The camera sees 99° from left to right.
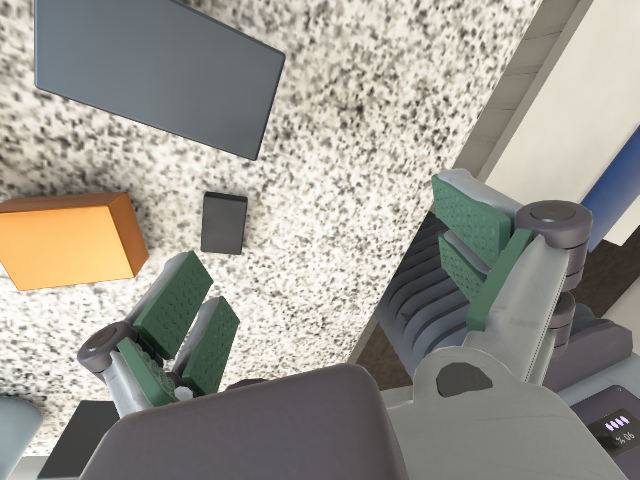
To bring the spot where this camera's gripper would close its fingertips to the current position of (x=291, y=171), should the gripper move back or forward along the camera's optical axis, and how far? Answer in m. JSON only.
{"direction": "forward", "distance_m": 0.140}

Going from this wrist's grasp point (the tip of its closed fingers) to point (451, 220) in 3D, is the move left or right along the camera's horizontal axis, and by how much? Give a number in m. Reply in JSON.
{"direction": "right", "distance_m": 0.051}

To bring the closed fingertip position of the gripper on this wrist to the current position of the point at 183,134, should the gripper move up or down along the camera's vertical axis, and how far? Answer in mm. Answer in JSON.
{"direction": "up", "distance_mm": 63}

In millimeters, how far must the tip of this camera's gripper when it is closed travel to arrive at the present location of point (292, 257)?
187

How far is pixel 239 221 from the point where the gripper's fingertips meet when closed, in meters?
0.16

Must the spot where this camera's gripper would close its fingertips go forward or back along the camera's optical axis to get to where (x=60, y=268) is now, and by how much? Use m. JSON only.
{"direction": "forward", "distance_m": 0.094}

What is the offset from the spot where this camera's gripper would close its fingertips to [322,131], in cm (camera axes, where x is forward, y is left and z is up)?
(13.0, -0.1, 11.4)

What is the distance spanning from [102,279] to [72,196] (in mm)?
76

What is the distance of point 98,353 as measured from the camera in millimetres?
83

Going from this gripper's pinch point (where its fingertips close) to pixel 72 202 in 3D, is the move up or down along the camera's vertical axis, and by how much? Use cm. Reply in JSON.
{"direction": "up", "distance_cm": 3.9}

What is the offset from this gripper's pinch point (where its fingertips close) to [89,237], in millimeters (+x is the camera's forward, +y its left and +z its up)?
(88, 189, 11)

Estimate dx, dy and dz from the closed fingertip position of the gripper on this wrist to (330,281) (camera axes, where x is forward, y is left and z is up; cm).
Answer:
(21.1, -1.2, -4.3)

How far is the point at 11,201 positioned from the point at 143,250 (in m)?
0.10

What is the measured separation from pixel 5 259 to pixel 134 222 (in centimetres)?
9.1

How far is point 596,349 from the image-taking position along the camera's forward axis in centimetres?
41.6

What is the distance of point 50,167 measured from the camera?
231 mm

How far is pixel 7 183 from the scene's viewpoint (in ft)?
0.75

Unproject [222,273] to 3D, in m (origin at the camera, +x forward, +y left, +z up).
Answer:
(0.309, 0.110, -0.038)

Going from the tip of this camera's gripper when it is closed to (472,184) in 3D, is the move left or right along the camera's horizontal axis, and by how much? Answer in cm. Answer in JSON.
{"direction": "right", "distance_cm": 5.3}

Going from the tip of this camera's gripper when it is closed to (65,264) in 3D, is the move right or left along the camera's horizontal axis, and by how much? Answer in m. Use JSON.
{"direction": "left", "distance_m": 0.214}
